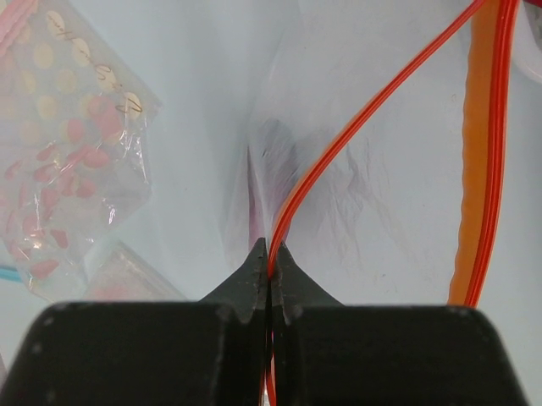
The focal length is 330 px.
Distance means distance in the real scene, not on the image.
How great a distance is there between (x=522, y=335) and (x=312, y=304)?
1.119 feet

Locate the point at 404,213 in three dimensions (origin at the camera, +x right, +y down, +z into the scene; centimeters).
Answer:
(13.2, 1.3, 32.8)

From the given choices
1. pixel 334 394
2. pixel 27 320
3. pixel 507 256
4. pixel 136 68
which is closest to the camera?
pixel 334 394

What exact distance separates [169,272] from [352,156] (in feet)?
0.80

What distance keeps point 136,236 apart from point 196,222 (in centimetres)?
8.1

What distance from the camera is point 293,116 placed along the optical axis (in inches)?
13.05

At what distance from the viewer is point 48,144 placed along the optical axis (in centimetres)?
38.9

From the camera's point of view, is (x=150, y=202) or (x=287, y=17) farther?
(x=150, y=202)

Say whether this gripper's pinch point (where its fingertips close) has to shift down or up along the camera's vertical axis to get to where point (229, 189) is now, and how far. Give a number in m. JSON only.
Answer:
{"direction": "up", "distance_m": 0.030}

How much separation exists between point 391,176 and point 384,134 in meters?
0.04

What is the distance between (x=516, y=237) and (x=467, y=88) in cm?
14.3

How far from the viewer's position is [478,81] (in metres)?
0.29

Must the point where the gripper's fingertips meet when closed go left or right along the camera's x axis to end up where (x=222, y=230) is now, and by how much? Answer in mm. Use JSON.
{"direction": "left", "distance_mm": 53}

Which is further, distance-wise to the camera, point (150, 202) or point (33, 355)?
point (150, 202)

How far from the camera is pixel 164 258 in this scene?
38.5 centimetres

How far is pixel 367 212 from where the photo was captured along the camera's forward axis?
334 millimetres

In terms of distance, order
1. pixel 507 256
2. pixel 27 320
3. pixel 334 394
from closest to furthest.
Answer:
pixel 334 394 < pixel 507 256 < pixel 27 320

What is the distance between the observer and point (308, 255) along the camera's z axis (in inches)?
13.89

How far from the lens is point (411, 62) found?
297 millimetres

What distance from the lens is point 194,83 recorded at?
344mm

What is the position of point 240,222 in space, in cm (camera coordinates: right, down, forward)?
(-3.4, 2.3, 35.6)

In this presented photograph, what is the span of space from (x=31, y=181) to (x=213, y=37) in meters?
0.27

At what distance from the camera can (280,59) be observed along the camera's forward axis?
321 mm

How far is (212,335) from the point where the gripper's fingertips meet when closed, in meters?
0.12

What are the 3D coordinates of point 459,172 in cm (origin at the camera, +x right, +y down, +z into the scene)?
(17.7, -2.7, 30.9)

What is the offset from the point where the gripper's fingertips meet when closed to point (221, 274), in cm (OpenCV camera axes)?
(-5.6, 6.5, 22.1)
